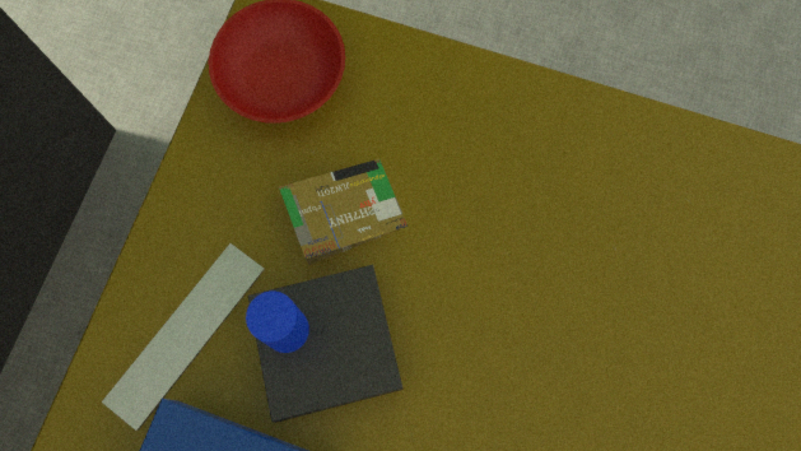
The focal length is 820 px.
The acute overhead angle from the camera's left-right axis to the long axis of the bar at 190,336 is 54 degrees.
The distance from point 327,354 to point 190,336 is 9.5cm.
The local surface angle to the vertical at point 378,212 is 74 degrees.
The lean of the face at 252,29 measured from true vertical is 46 degrees.
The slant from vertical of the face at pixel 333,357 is 90 degrees.
